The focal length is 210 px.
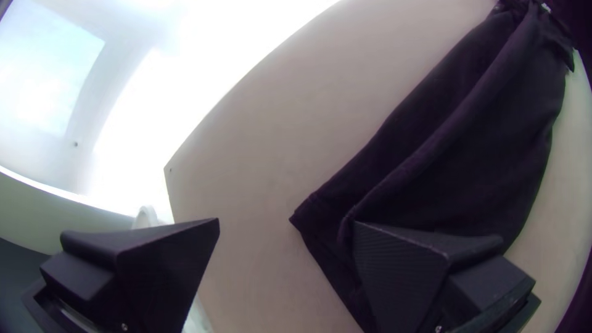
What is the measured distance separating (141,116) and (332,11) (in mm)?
461

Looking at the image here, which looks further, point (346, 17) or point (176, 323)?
point (346, 17)

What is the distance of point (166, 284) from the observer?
0.060 m

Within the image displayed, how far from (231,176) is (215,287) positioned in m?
0.149

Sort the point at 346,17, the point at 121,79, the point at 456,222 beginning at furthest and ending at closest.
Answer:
the point at 121,79 > the point at 346,17 > the point at 456,222

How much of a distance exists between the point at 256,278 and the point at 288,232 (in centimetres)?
6.6

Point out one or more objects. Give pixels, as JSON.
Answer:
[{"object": "shirt", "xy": [468, 167]}]

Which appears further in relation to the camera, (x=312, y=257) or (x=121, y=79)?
(x=121, y=79)

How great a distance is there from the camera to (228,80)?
1.287 feet

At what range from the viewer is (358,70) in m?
0.222

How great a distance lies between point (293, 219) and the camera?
0.687ft

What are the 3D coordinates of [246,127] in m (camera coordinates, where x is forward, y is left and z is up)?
(0.286, 0.048, 0.058)

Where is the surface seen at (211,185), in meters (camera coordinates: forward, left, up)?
(0.290, 0.099, -0.021)

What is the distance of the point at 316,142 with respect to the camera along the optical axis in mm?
224

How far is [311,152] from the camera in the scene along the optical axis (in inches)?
8.83

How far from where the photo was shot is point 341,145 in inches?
8.22

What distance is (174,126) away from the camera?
1.489 feet

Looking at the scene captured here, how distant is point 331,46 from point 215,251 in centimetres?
31.6
